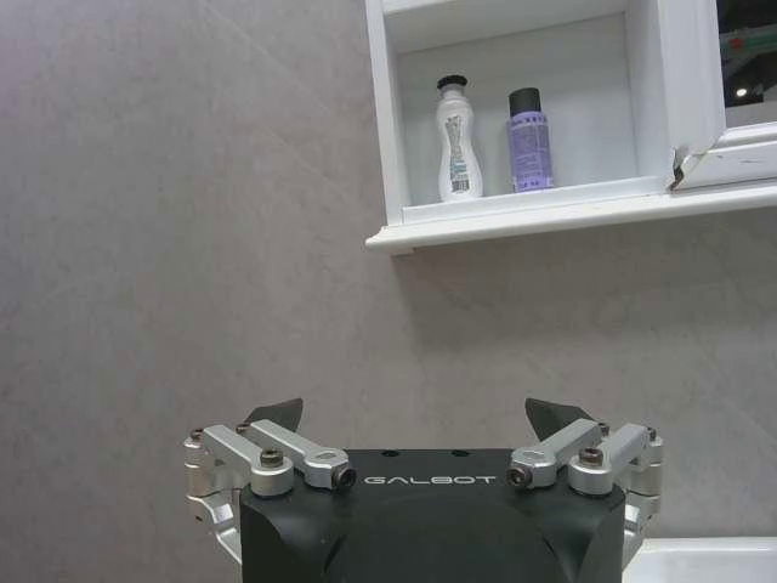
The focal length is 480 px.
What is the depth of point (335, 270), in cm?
63.3
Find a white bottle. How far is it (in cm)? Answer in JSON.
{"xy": [459, 170], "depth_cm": 53.2}
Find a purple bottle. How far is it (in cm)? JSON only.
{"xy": [527, 126], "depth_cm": 52.2}
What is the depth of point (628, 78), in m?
0.548
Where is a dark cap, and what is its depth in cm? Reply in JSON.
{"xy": [525, 100], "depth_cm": 52.5}
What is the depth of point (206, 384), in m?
0.678
